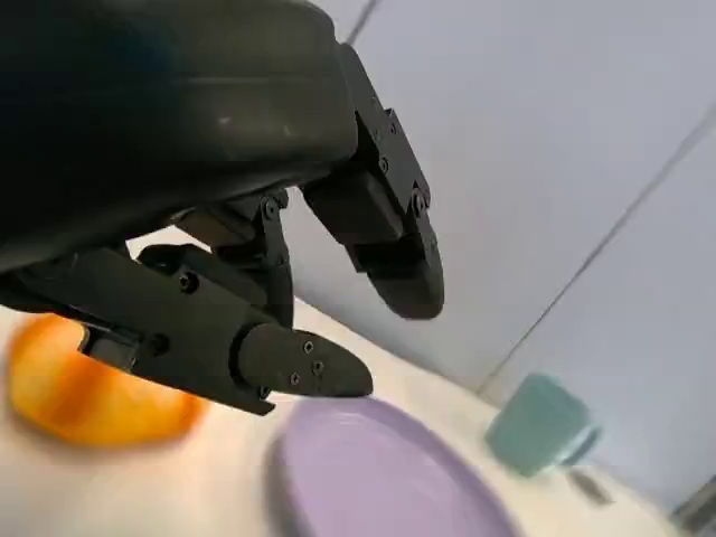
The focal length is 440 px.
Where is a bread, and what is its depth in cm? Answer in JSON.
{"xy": [94, 393], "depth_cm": 21.7}
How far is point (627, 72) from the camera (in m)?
0.463
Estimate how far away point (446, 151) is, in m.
0.503
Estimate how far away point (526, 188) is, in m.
0.511
